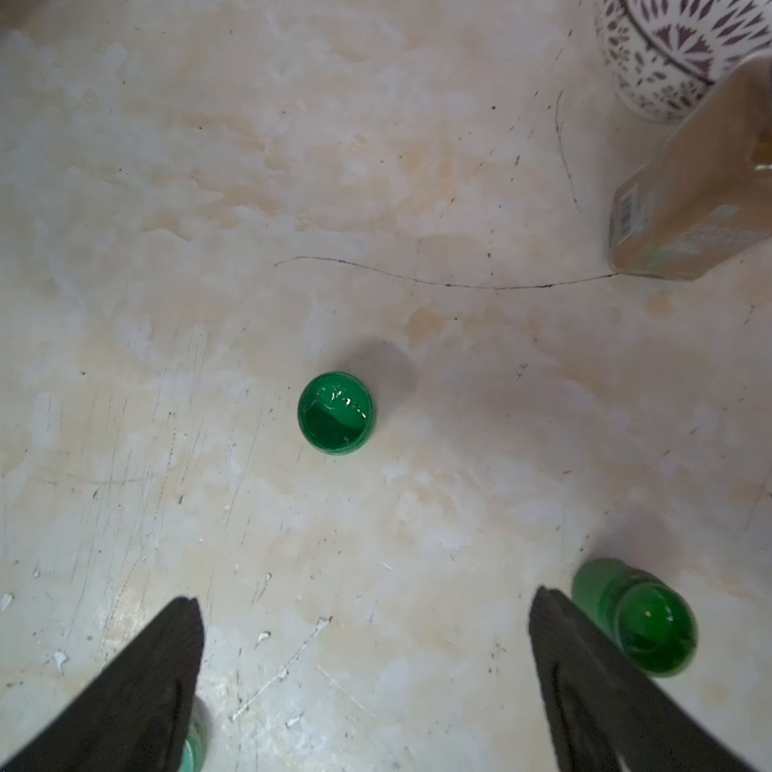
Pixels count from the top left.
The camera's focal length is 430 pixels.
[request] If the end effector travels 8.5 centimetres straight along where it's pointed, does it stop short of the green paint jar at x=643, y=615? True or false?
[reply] false
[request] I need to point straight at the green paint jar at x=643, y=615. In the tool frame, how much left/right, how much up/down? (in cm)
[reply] right 10.3 centimetres and down 5.9 centimetres
